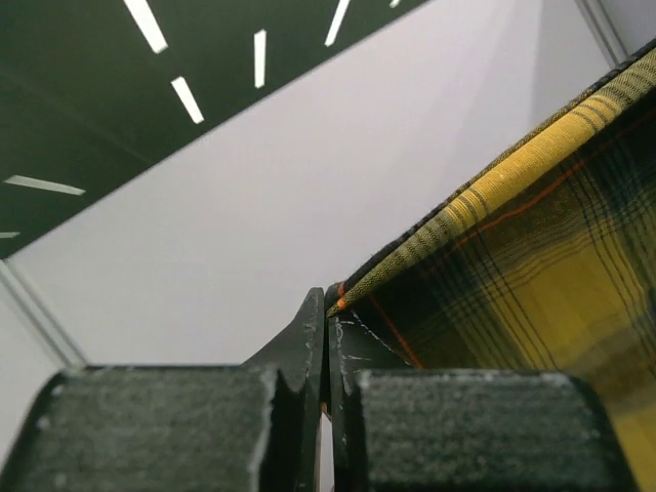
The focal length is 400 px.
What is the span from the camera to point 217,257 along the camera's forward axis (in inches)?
27.91

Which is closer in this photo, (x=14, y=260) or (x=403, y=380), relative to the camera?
(x=403, y=380)

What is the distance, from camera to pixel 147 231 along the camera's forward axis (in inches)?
27.28

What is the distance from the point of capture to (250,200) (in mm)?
717

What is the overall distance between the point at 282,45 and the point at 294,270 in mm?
1113

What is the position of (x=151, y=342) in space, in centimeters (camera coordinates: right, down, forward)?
(-32.4, 16.8, 69.3)

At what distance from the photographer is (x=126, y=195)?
27.09 inches

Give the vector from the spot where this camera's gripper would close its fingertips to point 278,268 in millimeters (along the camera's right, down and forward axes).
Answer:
(-101, 19, 574)

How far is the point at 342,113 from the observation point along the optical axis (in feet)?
2.41

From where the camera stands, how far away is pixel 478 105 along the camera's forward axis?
0.77m

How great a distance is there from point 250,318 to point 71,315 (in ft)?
1.01

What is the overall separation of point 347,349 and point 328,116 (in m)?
0.70

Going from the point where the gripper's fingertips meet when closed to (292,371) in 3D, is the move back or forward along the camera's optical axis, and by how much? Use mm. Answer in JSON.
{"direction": "back", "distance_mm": 76}

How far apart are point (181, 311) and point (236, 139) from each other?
0.32 m

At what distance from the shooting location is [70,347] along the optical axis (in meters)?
0.67

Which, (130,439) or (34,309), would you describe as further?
(34,309)

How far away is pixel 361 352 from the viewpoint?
0.278 feet

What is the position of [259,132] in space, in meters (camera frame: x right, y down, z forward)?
(-0.136, -0.208, 0.717)

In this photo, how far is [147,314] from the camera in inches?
27.27

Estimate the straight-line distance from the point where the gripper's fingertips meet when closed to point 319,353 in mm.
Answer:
63

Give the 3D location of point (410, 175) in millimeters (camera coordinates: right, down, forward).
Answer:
(143, -136, 753)

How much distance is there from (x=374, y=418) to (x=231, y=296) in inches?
27.97

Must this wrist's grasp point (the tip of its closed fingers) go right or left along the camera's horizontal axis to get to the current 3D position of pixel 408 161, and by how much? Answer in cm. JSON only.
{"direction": "right", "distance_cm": 14.1}

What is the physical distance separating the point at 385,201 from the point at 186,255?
1.237ft
